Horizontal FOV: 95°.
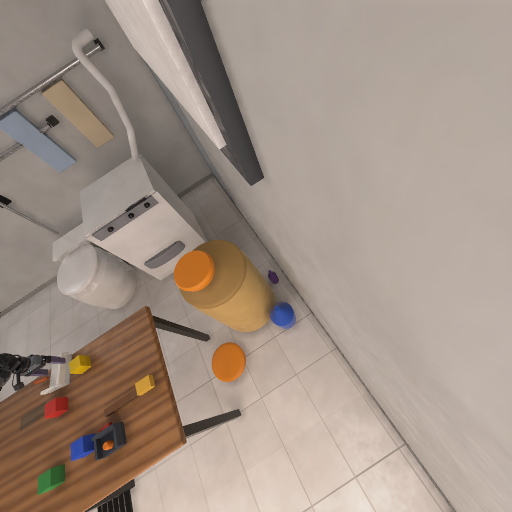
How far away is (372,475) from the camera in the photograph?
1.316 metres

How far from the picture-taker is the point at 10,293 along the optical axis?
2.737 meters

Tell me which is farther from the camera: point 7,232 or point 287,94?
point 7,232

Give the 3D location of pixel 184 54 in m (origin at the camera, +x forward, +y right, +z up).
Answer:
(0.381, -0.117, 0.329)

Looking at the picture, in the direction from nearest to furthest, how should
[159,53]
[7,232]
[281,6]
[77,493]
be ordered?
[281,6] < [159,53] < [77,493] < [7,232]

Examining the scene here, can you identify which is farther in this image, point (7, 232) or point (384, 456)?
point (7, 232)

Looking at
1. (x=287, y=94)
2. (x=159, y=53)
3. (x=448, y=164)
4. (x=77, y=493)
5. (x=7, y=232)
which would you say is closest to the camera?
(x=448, y=164)

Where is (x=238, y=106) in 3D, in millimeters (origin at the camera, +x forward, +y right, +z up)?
(426, -32, 273)

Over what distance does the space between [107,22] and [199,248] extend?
1.732 meters

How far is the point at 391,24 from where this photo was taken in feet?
0.398

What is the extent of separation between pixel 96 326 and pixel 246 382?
1.711 m

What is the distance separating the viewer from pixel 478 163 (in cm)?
12.4

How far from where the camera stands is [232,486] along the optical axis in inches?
58.22

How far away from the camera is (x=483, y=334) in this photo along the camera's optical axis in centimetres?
20.0

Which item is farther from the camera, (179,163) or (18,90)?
(179,163)

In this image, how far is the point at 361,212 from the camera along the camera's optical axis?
0.855ft

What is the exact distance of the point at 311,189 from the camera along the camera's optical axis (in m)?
0.351

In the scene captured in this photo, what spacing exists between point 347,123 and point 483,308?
18.3cm

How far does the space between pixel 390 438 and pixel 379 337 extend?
1342 mm

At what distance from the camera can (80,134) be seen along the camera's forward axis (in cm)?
199.6

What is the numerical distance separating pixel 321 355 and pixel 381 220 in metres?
1.645

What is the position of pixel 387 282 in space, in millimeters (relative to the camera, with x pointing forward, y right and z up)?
(308, 174, -35)

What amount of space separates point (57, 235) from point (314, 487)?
124.54 inches
